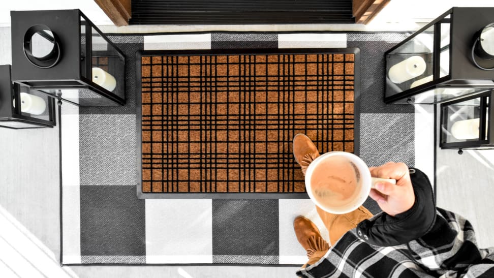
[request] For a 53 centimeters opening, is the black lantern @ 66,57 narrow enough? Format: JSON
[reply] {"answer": true}
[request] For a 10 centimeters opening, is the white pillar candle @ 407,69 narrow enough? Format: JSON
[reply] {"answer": true}
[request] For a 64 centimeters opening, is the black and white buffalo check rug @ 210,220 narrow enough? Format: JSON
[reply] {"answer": false}
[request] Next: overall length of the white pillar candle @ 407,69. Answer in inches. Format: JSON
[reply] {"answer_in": 5.5}
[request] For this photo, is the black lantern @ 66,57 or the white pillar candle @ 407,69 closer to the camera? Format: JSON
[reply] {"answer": "black lantern"}
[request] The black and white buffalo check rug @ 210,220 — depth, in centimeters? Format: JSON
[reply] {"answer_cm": 137.6}
